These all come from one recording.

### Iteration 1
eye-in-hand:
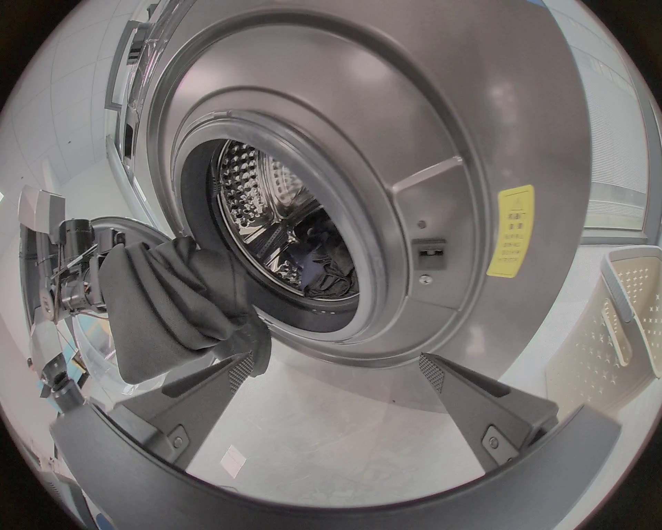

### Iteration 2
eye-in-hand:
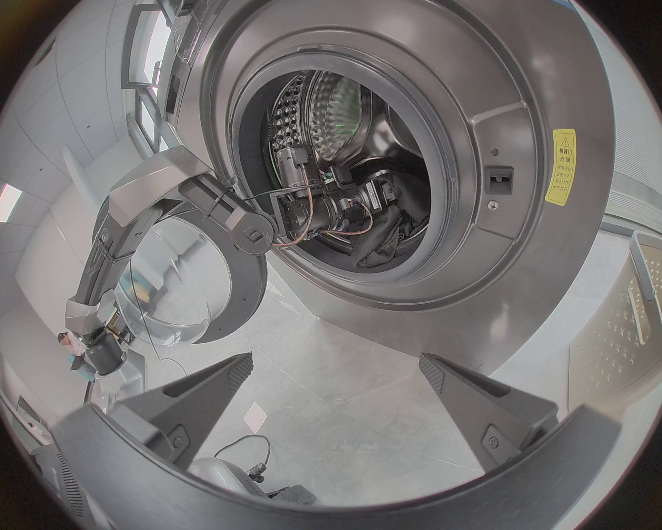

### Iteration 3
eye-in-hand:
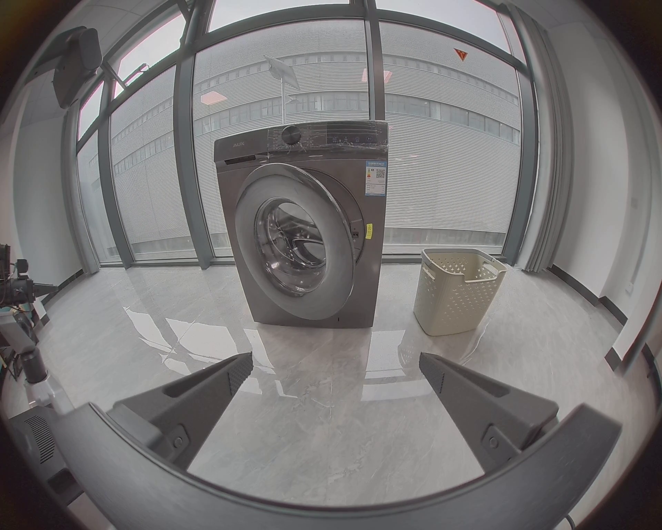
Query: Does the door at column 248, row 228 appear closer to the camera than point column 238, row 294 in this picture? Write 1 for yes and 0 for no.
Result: 1
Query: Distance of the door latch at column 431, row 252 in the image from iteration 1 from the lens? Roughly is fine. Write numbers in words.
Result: Ten centimetres.
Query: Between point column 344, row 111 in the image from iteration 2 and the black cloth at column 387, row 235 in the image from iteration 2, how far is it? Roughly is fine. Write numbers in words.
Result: Thirty-three centimetres.
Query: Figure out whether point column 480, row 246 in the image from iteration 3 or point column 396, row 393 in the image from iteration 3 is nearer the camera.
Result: Point column 396, row 393 in the image from iteration 3.
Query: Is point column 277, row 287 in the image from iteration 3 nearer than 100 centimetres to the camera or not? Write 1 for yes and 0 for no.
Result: 1
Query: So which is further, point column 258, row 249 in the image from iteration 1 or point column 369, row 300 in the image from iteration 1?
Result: Point column 258, row 249 in the image from iteration 1.
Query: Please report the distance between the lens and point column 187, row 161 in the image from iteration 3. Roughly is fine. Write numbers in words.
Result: One hundred six centimetres.
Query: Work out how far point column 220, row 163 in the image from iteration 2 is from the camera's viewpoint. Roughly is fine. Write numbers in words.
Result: Twenty-seven centimetres.
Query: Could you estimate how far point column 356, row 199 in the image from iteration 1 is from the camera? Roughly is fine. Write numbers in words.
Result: Ten centimetres.
